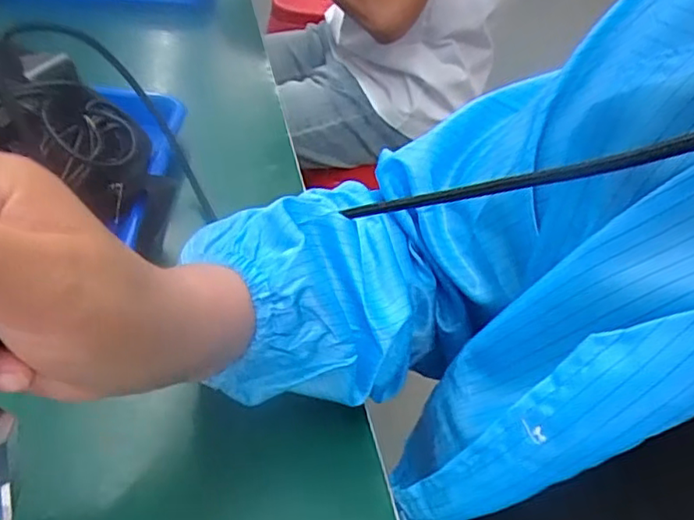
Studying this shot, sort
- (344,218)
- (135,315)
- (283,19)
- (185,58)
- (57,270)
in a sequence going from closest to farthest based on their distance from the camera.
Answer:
(57,270) → (135,315) → (344,218) → (185,58) → (283,19)

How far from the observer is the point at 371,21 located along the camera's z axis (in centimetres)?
81.5

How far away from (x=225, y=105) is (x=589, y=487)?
88.7 centimetres

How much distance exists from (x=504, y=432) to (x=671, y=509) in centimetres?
5.1

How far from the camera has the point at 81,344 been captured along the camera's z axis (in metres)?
0.183

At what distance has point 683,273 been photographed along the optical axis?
0.635ft

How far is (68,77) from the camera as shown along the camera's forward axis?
0.427 meters

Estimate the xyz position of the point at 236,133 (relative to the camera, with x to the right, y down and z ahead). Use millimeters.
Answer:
(-199, -226, 1063)

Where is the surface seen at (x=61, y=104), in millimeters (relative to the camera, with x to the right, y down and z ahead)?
(-189, -103, 385)

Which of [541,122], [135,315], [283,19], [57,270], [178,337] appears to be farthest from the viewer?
[283,19]

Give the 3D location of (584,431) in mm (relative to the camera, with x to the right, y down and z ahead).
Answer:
(72, 52, 190)

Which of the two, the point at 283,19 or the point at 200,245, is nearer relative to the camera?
the point at 200,245

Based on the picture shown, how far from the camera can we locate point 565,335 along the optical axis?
0.769 ft

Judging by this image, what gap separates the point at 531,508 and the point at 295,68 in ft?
3.545

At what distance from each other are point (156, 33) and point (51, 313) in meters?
0.717

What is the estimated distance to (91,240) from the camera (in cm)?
19.1

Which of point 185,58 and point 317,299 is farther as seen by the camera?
point 185,58

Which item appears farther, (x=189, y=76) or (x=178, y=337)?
(x=189, y=76)

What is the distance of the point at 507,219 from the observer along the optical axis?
0.919 ft

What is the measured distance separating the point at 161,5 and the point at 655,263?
2.389 ft

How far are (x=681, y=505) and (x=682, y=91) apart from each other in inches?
4.90

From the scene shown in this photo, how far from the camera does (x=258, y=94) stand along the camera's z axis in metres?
0.929

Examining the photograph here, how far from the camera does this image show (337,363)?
11.56 inches
